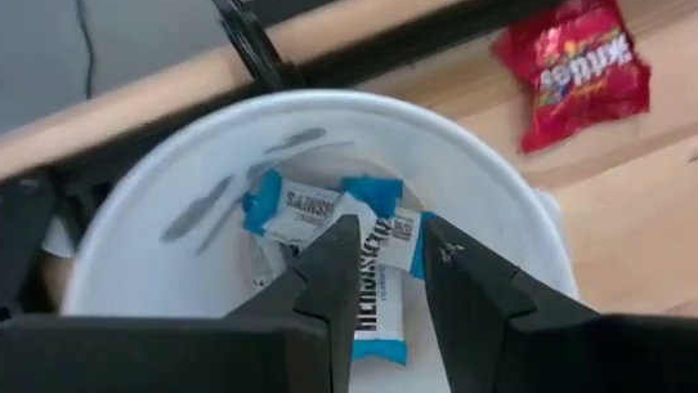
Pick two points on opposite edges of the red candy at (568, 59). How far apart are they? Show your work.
Actual span: about 6.5 cm
Edge pixels: (551, 10), (591, 124)
Span in the image = sqrt((591 - 551)^2 + (124 - 10)^2) = 121 px
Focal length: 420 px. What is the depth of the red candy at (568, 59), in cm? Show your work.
Depth = focal length * actual span / span in the image = 420 * 6.5 / 121 = 22.6 cm
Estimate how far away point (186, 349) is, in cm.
3.4
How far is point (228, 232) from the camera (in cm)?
20.3
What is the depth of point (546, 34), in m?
0.220
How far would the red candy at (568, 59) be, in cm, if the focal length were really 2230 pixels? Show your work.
Depth = focal length * actual span / span in the image = 2230 * 6.5 / 121 = 119.8 cm
